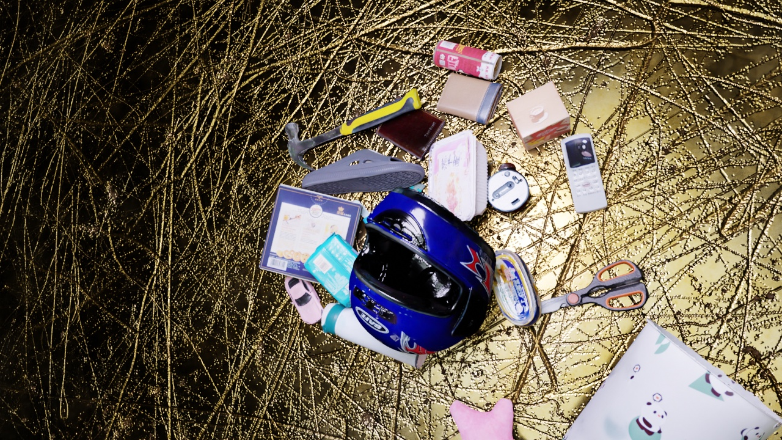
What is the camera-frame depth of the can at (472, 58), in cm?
114.8
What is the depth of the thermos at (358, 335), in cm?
112.1
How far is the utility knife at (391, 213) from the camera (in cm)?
115.6
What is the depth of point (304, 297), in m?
1.179
